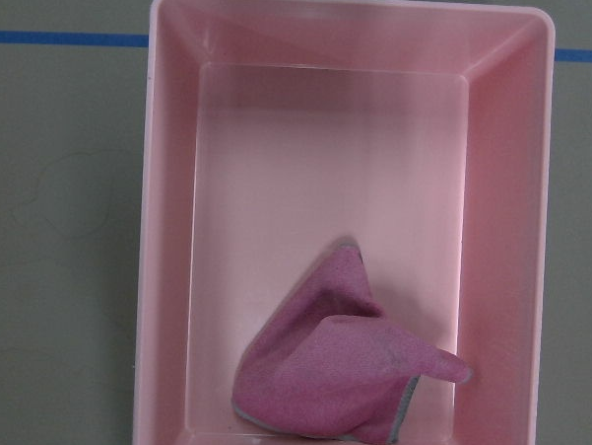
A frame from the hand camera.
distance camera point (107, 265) 0.374 m
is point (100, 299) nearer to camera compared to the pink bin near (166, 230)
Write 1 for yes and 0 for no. 0
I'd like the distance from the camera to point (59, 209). 0.372 m
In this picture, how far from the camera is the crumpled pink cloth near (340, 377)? 0.323 m
